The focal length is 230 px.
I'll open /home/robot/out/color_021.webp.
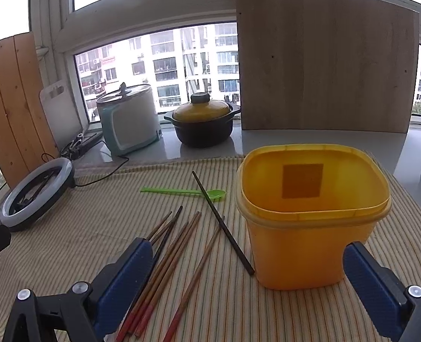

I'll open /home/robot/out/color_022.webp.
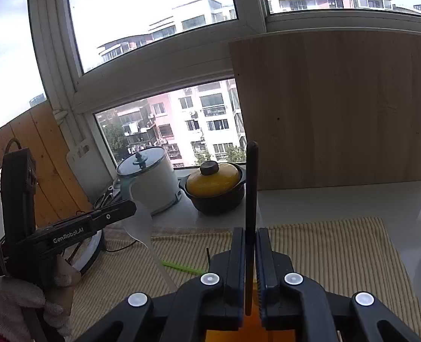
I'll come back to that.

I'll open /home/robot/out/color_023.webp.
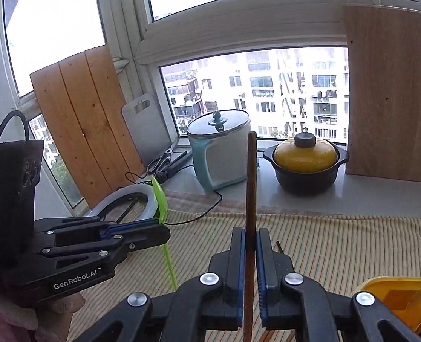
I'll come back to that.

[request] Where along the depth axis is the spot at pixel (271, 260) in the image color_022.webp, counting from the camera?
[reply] It's about 9.1 cm away.
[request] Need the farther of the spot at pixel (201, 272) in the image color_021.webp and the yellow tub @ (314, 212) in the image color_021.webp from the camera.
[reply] The spot at pixel (201, 272) in the image color_021.webp, by depth.
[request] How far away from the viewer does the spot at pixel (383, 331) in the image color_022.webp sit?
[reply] 4.6 cm.
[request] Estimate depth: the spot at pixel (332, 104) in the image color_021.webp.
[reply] 56.1 cm or so.
